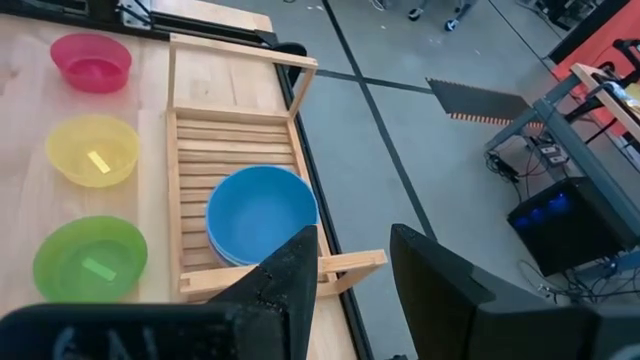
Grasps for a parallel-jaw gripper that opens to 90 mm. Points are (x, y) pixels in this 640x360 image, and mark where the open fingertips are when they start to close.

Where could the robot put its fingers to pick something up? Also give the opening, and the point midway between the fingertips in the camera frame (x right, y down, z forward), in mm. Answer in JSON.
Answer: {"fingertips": [[89, 213], [89, 255]], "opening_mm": 63, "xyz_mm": [-320, 70, 443]}

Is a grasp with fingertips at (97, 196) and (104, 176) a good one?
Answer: Yes

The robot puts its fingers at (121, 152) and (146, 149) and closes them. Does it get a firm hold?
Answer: Yes

